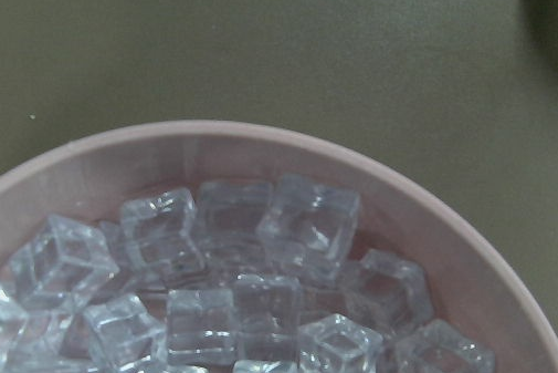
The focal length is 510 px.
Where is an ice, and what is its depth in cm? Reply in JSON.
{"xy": [307, 226], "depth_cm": 15.3}
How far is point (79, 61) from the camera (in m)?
0.229
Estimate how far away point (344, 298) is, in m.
0.172
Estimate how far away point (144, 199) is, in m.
0.164
